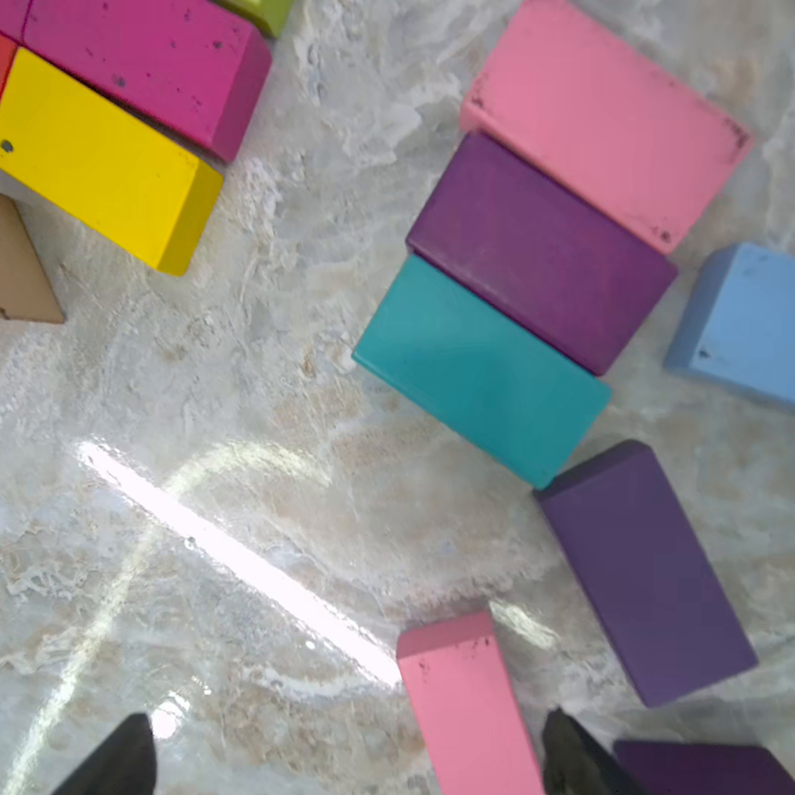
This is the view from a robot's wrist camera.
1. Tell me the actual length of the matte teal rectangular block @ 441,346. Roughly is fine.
about 6 cm
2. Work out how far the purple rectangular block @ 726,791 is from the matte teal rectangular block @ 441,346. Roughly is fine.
about 13 cm
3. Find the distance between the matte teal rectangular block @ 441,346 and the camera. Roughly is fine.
about 13 cm
